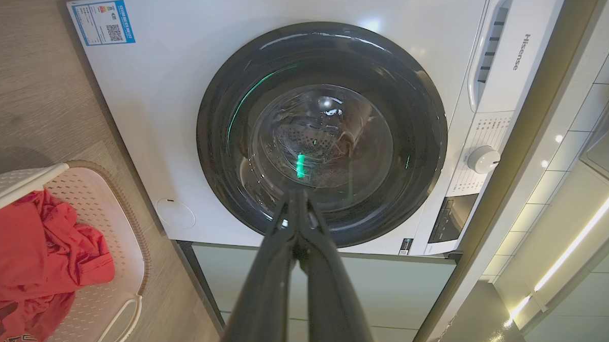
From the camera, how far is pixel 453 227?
0.590 metres

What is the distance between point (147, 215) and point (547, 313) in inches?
65.41

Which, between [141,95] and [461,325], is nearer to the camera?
[141,95]

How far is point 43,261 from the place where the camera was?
36.2cm

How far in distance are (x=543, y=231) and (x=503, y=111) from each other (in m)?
1.051

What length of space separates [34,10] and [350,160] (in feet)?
2.049

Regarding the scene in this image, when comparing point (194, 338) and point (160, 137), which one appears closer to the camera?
point (160, 137)

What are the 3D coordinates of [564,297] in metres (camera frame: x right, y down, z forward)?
(1.096, 0.539, 0.999)

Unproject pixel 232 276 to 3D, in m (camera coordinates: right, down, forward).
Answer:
(-0.240, 0.354, 0.841)

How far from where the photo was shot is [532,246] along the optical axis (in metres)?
1.136

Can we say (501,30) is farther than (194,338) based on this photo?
No

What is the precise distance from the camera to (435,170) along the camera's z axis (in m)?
0.472

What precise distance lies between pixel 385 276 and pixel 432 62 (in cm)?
59.6

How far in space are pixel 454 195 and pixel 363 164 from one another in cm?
20.7

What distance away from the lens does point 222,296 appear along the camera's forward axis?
93.7cm

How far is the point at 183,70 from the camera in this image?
1.470 ft

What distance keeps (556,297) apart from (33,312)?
66.54 inches

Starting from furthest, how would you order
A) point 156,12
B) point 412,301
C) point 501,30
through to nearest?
1. point 412,301
2. point 156,12
3. point 501,30

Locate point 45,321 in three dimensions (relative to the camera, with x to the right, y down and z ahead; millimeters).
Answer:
(-417, 245, 378)

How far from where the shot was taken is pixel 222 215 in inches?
25.49

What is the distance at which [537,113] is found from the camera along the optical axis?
1.363 ft

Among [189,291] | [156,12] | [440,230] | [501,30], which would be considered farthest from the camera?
[189,291]

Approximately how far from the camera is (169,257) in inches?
31.59
